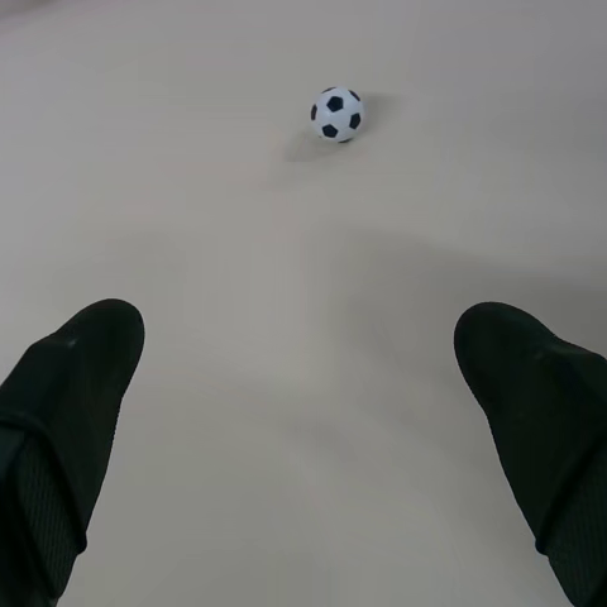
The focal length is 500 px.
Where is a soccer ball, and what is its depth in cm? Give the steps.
Location: (338, 113)
Opposite edges: (311, 115), (363, 115)
Size in the image = 363 - 311 = 52 px
Real size: about 2.4 cm
Depth = focal length * real size / size in the image = 500 * 2.4 / 52 = 23.1 cm
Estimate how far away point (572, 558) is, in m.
0.068
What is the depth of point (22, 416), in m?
0.063
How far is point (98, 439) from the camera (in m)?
0.078
